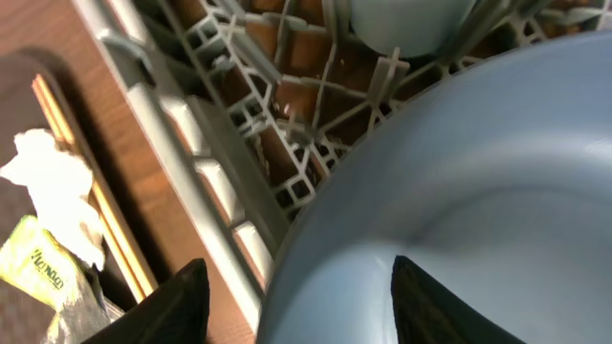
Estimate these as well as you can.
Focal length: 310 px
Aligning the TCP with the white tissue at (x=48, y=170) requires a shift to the left.
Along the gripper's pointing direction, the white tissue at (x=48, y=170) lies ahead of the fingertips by one hundred fifty-one millimetres.
